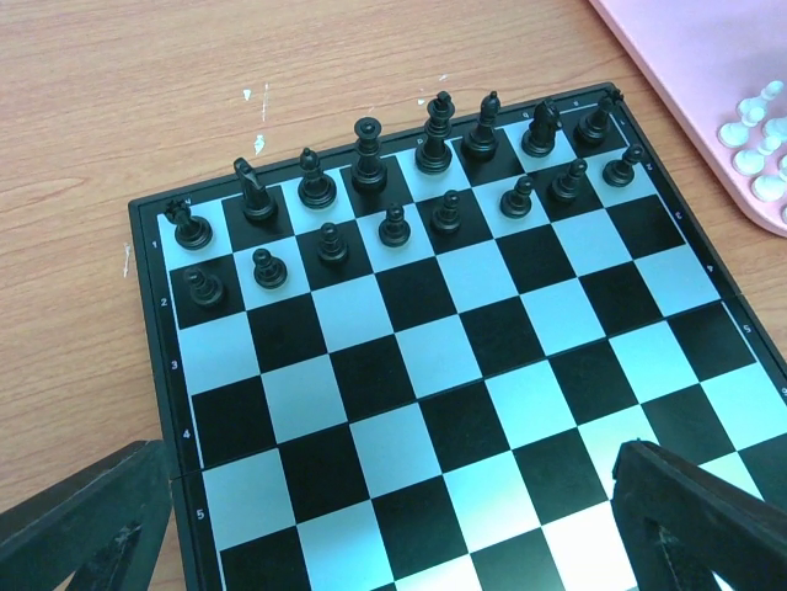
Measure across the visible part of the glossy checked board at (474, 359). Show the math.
Physical size ≈ 28.1 cm
Edge pixels: (160, 409), (753, 315)
Apparent size = √((753 − 160)² + (409 − 315)²) = 600 px
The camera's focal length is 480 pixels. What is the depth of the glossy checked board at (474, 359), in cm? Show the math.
Distance from the camera = focal length × physical size ÷ apparent size = 480 × 28.1 ÷ 600 = 22.5 cm
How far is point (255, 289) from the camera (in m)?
0.229
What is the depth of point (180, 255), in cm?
23.5
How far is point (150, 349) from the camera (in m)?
0.220
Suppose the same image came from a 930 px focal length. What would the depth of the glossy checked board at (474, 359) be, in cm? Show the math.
Distance from the camera = focal length × physical size ÷ apparent size = 930 × 28.1 ÷ 600 = 43.6 cm
